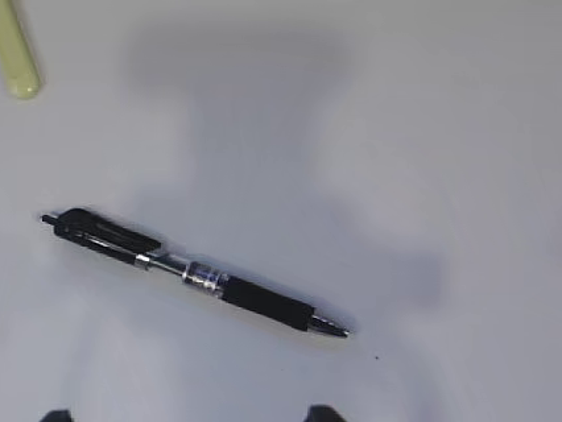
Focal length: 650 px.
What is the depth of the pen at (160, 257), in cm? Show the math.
Physical size ≈ 14.8 cm
Opposite edges: (49, 213), (348, 333)
Size in the image = √((348 − 49)² + (333 − 213)²) = 322 px
Distance = focal length × physical size / size in the image = 650 × 14.8 / 322 = 29.9 cm
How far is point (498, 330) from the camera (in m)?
0.256
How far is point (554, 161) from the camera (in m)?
0.256
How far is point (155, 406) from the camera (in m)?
0.288
